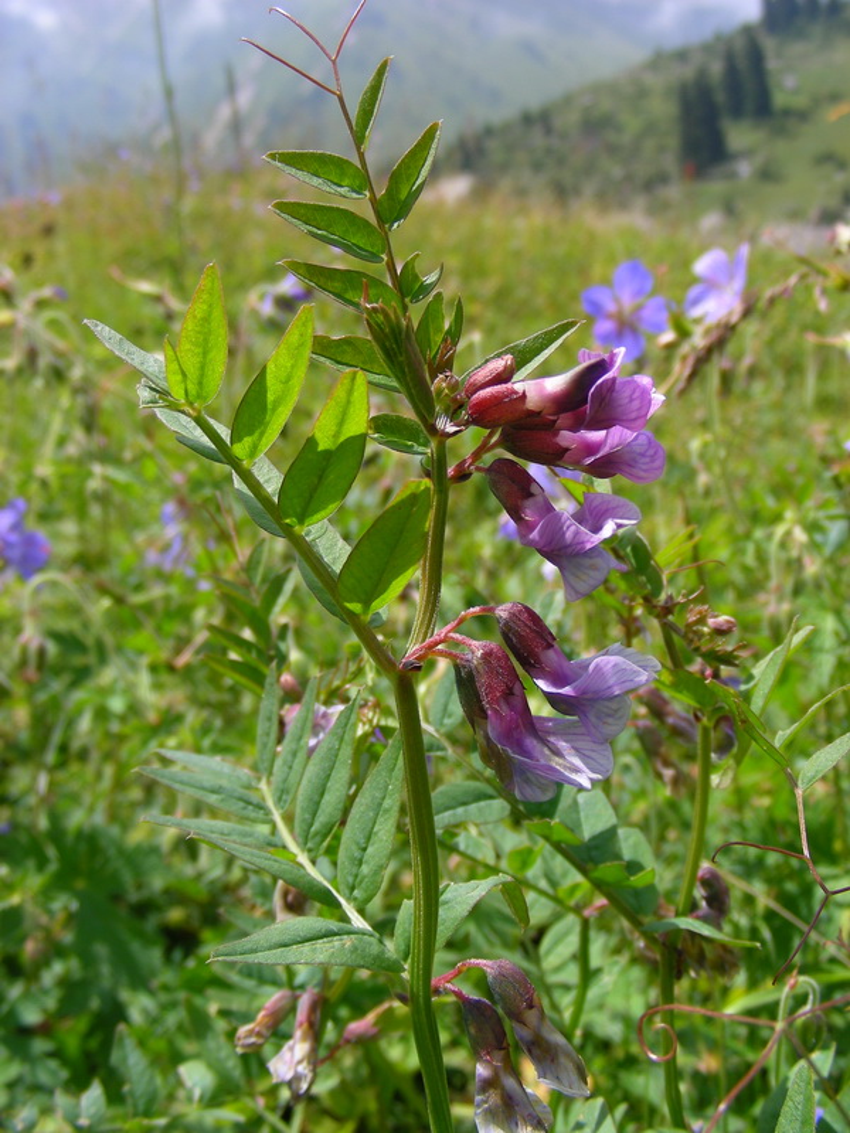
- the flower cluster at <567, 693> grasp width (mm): 24
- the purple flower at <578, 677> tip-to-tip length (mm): 19
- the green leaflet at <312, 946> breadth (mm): 5
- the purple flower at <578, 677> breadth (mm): 10
